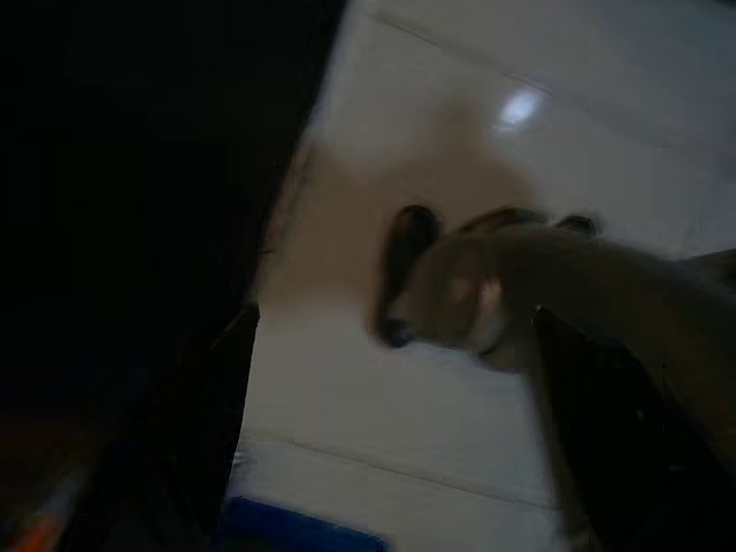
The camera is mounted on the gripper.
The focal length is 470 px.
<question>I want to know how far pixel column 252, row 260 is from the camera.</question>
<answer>22.5 inches</answer>
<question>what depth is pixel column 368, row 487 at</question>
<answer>26.2 inches</answer>
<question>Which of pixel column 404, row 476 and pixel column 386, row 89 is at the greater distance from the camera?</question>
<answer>Pixel column 404, row 476</answer>
